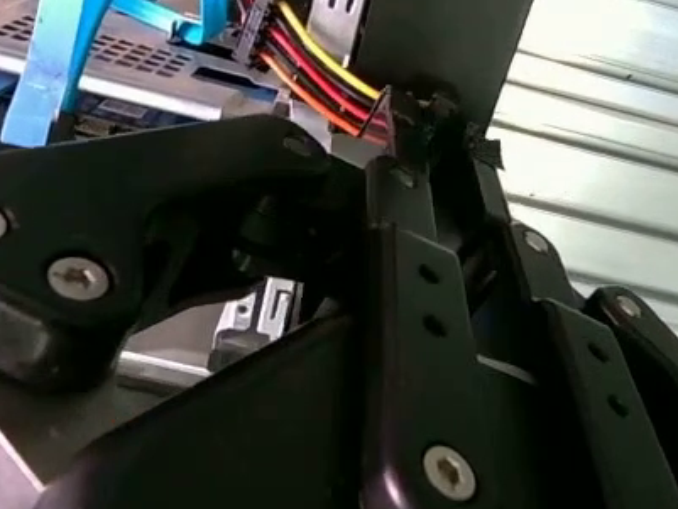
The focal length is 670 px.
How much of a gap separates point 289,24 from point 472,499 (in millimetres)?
119

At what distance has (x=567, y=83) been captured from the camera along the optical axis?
32.4 cm

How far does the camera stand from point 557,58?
12.52 inches

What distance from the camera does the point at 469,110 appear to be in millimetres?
159

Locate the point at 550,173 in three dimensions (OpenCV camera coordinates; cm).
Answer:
(11.3, -4.4, 35.0)

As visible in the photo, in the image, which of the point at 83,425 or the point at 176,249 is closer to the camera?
the point at 83,425

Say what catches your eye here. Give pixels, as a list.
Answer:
- red-yellow power wires (311, 68)

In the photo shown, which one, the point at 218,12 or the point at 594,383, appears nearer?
the point at 594,383

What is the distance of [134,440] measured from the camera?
0.210 ft

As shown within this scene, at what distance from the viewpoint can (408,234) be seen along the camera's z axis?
0.10 metres

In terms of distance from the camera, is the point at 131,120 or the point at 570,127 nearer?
the point at 131,120

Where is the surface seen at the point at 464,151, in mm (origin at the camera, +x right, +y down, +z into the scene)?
(29, -24, 150)

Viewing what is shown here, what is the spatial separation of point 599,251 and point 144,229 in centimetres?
33.6

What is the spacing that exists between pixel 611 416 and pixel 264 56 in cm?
11.6

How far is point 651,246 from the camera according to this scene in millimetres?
368

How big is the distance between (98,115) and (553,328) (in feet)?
0.48

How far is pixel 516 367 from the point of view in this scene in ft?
0.32

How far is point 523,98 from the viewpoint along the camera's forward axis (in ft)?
1.08
